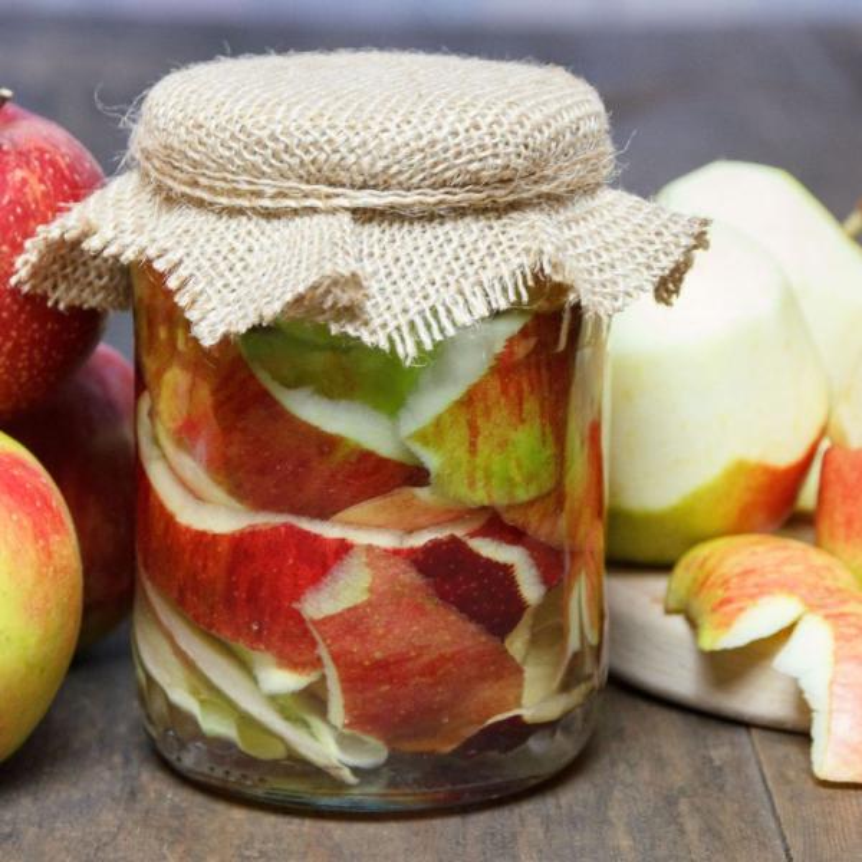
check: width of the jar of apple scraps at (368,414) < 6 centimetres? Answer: Nope
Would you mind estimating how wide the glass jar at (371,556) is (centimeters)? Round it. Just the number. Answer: 9
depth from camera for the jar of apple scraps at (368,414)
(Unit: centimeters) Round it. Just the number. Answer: 47
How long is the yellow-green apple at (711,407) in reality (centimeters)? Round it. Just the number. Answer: 7
